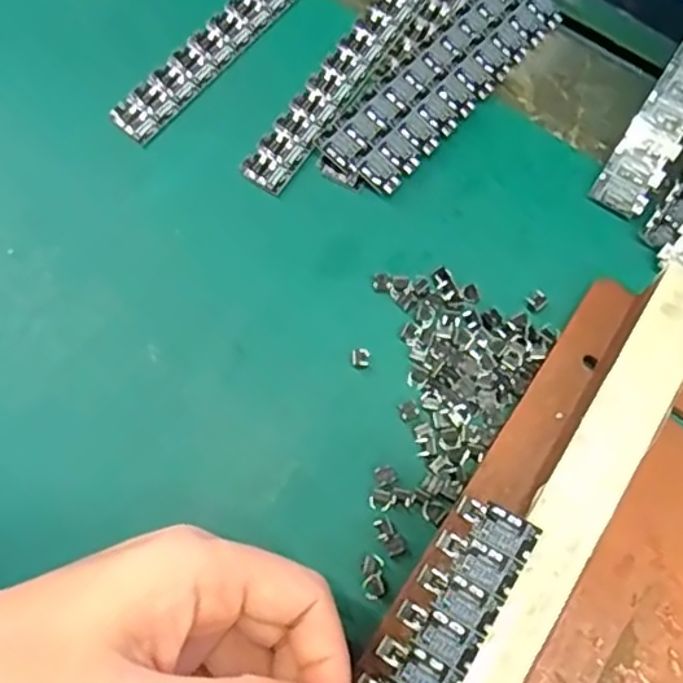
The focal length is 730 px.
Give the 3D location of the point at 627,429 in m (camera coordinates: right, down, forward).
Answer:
(0.084, 0.026, 0.213)

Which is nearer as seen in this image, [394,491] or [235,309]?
[394,491]

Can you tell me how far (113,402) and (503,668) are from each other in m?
0.15

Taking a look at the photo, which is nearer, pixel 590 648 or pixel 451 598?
pixel 451 598

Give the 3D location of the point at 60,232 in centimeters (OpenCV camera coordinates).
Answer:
(-10.5, -4.1, 27.8)

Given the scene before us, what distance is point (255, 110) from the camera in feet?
0.95

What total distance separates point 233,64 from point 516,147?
0.12m

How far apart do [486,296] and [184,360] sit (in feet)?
0.36

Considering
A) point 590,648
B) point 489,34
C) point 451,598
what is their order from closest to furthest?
point 451,598
point 590,648
point 489,34

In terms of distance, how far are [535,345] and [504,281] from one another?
0.087 feet

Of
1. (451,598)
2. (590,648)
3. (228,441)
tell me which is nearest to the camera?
(451,598)

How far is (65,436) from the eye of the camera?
0.26 meters

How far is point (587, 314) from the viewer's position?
254 mm

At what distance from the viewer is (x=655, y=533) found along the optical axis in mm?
235

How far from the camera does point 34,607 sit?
18.5cm

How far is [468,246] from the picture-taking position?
271 mm

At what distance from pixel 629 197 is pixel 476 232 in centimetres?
5.7

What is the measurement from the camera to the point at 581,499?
0.683 feet

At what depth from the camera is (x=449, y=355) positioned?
25.5 cm

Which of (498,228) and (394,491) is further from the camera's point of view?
(498,228)

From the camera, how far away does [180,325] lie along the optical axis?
10.51 inches

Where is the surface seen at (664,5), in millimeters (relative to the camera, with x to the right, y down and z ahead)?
(138, -143, 311)

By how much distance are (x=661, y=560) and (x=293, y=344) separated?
142 millimetres
